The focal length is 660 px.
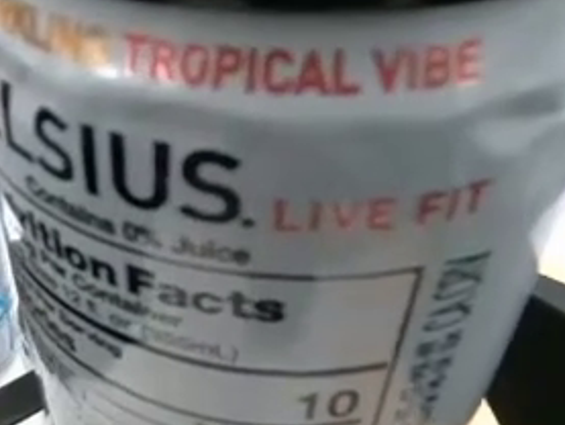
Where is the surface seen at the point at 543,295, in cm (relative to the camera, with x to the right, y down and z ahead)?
(3.4, 1.1, 9.6)

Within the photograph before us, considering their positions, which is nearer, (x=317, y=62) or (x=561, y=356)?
(x=317, y=62)

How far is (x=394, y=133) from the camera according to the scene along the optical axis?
45 mm

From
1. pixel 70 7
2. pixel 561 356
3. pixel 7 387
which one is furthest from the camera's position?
pixel 7 387

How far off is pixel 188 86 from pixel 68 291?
0.025 meters

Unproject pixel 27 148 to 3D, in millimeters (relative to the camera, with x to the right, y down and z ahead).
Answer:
(-20, -5, 49)

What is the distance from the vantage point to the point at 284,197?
0.152 ft

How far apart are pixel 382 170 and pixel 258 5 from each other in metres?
0.014

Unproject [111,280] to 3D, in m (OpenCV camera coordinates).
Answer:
(-0.014, 0.006, 0.054)

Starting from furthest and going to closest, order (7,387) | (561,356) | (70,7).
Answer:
(7,387) > (561,356) > (70,7)

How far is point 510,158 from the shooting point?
0.165ft

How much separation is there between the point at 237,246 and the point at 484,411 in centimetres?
17.4

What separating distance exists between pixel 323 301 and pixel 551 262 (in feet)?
1.504

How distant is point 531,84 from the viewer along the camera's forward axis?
4.8 centimetres

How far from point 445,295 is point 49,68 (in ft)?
0.119

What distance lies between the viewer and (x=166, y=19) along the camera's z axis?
4.0 centimetres

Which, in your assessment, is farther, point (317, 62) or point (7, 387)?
point (7, 387)

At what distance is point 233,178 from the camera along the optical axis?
4.5cm

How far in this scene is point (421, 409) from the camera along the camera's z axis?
68 millimetres

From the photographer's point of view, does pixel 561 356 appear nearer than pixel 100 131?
No

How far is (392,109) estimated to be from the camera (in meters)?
0.044

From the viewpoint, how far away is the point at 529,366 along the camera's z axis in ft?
0.318
